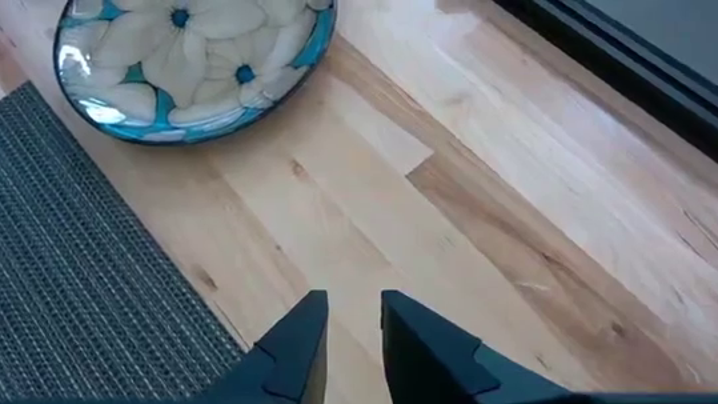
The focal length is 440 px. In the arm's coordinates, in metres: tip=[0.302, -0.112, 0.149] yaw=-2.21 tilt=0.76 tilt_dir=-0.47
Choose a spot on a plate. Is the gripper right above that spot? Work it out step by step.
Plate: at (177, 68)
Where the gripper would land: (384, 370)
Offset right in the image ≈ -0.142 m
Offset up in the image ≈ 0.216 m
Image right, in the arm's axes = (cos(yaw), sin(yaw)) = (cos(-2.21), sin(-2.21)) = (-0.597, -0.803)
Image up, in the arm's axes = (-sin(yaw), cos(yaw)) = (0.803, -0.597)
Move = offset right · image right + offset up · image up = -0.142 · (-0.597, -0.803) + 0.216 · (0.803, -0.597) = (0.258, -0.015) m
Target = tip + move = (0.302, -0.112) + (0.258, -0.015) = (0.560, -0.127) m
Length of the move = √(0.258² + (-0.015)²) = 0.258 m
Lined up (within 0.02 m)? 0.258 ≥ 0.02, so no
